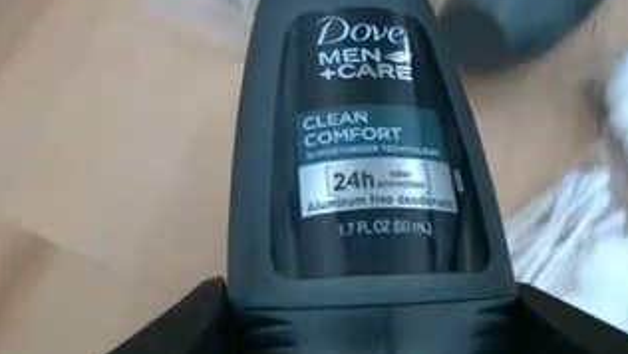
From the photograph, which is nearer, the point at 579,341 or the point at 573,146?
the point at 579,341

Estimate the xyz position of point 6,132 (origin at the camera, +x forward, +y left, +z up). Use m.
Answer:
(0.211, 0.101, 0.015)

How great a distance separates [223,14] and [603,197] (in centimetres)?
15.4

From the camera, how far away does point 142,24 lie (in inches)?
9.21

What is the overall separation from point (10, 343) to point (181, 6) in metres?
0.130

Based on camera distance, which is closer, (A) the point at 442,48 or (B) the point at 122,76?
(A) the point at 442,48

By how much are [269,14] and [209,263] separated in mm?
115

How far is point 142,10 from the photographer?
0.773 feet

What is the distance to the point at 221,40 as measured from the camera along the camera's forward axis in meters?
0.238

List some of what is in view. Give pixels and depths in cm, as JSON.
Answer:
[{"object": "dark grey deodorant case", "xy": [366, 122], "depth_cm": 9.9}]

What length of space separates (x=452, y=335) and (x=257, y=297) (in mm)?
28

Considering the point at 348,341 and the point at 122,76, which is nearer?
the point at 348,341

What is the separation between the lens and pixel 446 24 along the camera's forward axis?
0.234 m

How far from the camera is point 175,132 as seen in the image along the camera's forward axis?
224 millimetres

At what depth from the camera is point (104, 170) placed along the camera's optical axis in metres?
0.214

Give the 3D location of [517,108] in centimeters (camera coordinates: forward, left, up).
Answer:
(25.7, -8.1, 2.7)

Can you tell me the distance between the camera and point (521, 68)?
10.37 inches

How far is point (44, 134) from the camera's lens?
21.4cm
